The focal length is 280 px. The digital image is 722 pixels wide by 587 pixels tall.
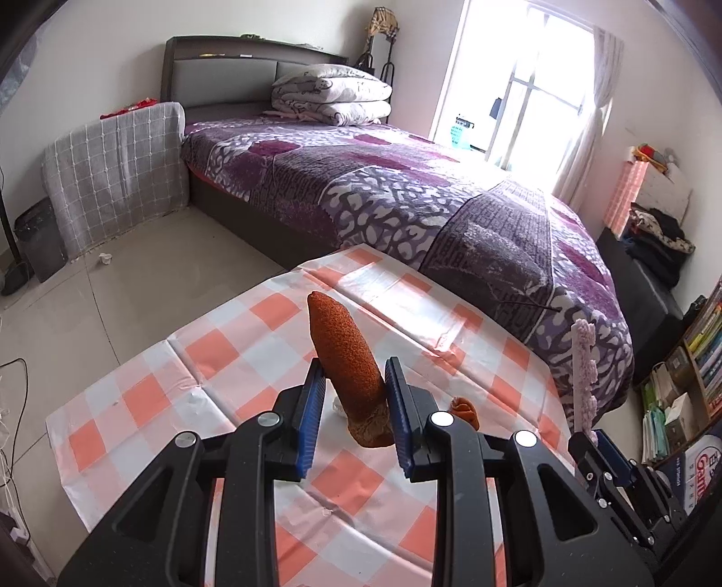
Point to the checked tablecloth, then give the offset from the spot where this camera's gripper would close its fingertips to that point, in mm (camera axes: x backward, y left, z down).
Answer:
(217, 343), offset (-197, 180, 24)

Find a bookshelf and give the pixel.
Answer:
(695,361)

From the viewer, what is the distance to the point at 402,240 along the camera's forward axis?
0.560 metres

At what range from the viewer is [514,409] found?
328mm

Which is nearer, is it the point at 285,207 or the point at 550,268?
the point at 550,268

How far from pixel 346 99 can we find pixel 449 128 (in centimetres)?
154.3

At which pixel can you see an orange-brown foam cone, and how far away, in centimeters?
(345, 357), 11.0 centimeters

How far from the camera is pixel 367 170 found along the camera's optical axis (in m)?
0.692

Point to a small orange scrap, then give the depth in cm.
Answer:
(465, 409), 30.8 cm

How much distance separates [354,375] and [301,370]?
24.0 centimetres

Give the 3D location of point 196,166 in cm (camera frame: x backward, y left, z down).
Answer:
(-89.7, 64.0, -53.3)

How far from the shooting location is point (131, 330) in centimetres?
58.2

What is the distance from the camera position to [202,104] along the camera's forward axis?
1.085 metres

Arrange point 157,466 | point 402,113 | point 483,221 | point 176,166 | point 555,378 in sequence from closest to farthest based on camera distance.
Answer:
1. point 157,466
2. point 555,378
3. point 483,221
4. point 176,166
5. point 402,113

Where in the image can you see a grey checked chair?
[118,176]

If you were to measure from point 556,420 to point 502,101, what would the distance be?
2544 millimetres

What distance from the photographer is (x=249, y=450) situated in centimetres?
6.2

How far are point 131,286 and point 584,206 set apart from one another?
2.900 meters

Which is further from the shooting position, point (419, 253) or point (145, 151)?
point (145, 151)

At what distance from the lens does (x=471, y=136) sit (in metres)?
2.232

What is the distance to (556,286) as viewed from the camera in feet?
1.475

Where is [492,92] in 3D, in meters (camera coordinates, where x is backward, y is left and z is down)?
(-1.773, -1.238, -1.868)
